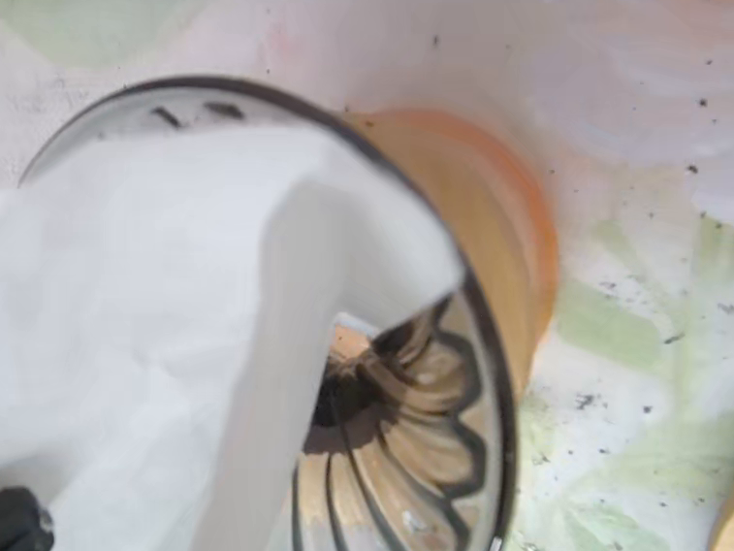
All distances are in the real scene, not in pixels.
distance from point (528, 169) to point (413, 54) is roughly 5 centimeters
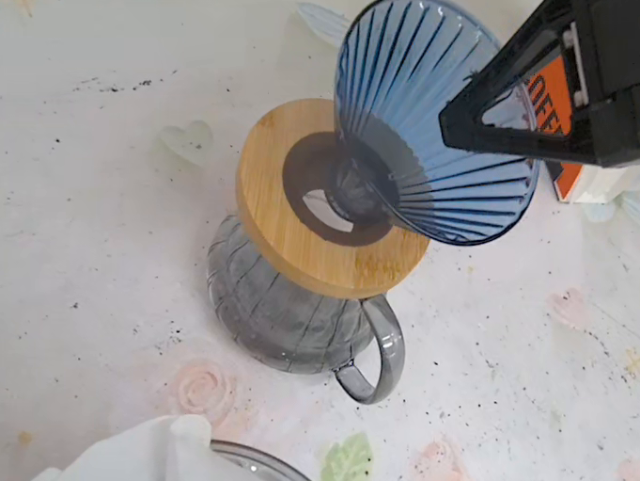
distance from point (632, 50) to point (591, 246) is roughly 33 centimeters
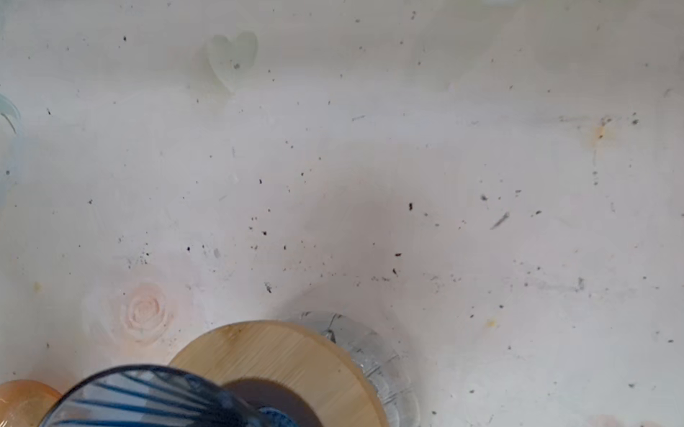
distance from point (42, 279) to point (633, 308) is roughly 36 centimeters
